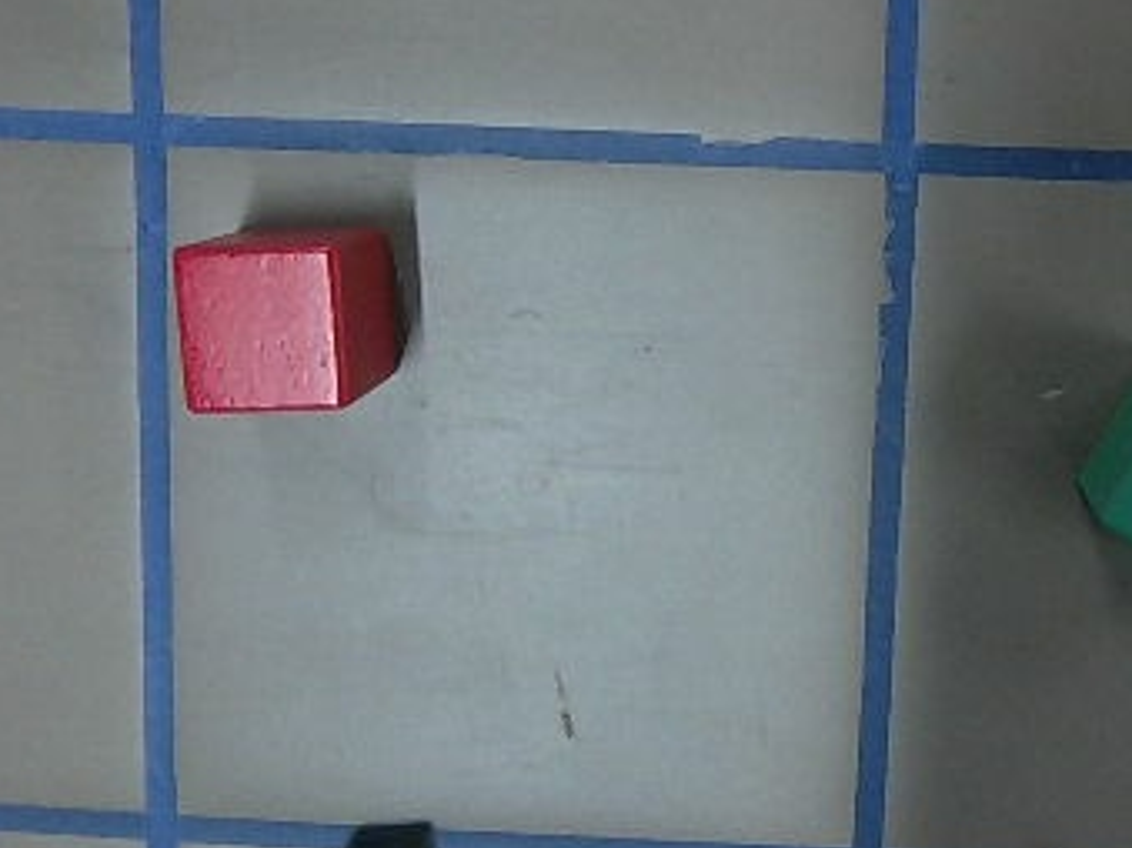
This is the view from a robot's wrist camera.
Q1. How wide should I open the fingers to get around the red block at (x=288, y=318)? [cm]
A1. The red block at (x=288, y=318) measures 6.5 cm across.

